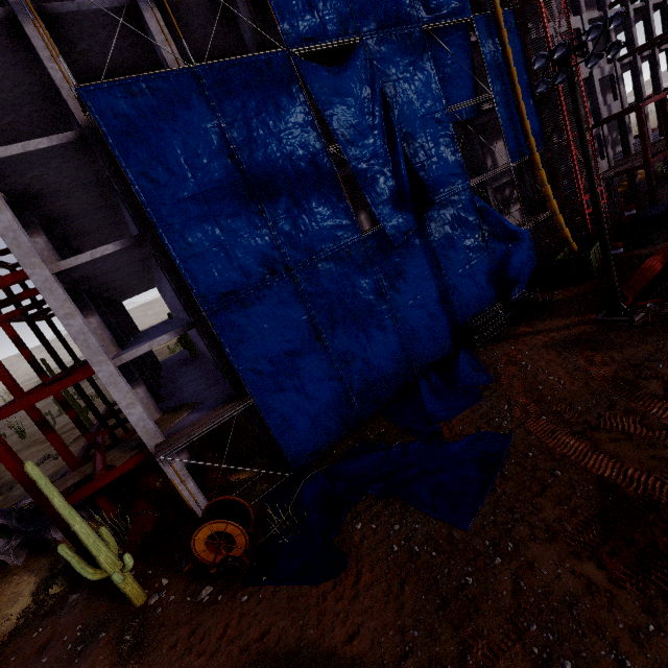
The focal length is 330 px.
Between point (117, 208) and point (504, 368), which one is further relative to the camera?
point (117, 208)

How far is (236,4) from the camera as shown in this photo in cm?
1443

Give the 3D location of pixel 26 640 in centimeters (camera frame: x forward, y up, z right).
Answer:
(1253, -1149, -1153)

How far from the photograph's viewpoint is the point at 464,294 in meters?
19.1

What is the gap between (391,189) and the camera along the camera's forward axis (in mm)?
16047

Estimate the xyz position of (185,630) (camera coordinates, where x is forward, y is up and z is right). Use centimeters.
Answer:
(1003, -892, -447)

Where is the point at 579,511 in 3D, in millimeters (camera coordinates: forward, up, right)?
(8523, -4541, 6273)

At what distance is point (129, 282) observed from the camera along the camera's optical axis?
24.0 m

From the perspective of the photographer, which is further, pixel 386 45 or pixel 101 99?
pixel 386 45

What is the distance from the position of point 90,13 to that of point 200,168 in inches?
281

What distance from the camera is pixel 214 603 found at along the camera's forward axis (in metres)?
10.5

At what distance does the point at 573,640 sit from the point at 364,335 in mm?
11738

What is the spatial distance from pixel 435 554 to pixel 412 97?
63.6ft

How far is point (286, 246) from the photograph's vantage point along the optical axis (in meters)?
14.1

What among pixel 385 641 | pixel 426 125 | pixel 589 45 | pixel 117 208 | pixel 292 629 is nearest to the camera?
pixel 385 641

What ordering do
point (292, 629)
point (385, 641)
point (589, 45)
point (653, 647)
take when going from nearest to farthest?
point (653, 647), point (385, 641), point (292, 629), point (589, 45)

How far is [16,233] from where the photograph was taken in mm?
11453

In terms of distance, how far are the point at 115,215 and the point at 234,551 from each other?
21.6m

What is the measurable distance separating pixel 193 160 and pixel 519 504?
1545cm

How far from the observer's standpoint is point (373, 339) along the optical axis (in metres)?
16.4

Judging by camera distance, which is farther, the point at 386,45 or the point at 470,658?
the point at 386,45

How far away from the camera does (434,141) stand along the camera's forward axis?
1750 centimetres

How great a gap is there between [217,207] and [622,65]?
4122 cm
